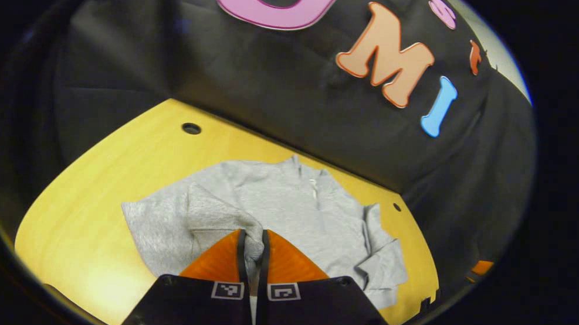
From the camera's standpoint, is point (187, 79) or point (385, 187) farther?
point (385, 187)

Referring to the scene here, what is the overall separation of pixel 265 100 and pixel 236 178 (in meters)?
0.265

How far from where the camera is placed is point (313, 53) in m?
0.396

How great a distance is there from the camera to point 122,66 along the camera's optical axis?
0.288m

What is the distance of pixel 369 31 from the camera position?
34.7cm

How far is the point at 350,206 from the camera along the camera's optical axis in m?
0.474

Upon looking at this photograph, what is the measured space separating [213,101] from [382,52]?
1.671ft

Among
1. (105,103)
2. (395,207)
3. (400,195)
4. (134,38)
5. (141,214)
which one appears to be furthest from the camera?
(400,195)

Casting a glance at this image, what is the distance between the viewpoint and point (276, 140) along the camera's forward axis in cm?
57.9

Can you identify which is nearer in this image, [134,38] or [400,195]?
[134,38]

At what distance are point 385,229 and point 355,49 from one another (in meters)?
0.579

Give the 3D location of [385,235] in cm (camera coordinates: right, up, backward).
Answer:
(25.7, -21.3, -41.3)

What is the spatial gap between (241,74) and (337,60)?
0.254 metres

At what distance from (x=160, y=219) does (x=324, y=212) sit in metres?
0.331

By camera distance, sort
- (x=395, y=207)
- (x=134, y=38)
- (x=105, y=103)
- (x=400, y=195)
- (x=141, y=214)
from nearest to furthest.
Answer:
(x=141, y=214) → (x=134, y=38) → (x=105, y=103) → (x=395, y=207) → (x=400, y=195)

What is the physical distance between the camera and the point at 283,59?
405 mm

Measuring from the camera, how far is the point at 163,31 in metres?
0.288

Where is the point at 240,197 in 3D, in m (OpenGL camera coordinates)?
(-0.088, -0.073, -0.331)

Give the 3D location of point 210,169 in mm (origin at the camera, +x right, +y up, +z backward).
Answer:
(-148, -16, -330)

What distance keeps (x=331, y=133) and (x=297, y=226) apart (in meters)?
0.340

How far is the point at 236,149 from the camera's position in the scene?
0.458m

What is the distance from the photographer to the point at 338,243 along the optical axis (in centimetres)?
35.1
